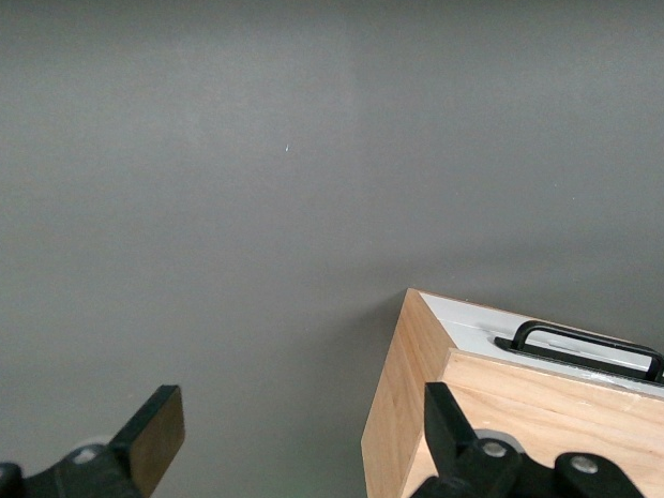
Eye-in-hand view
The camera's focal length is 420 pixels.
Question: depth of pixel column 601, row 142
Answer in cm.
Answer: 55.1 centimeters.

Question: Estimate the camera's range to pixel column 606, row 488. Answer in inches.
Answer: 3.5 inches.

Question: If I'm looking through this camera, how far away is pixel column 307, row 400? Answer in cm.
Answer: 62.5 centimeters.

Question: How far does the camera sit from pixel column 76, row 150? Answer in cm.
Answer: 54.6 centimeters.

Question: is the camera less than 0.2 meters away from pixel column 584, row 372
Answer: No.

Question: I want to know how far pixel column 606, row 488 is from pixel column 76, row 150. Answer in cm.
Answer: 63.4 centimeters.

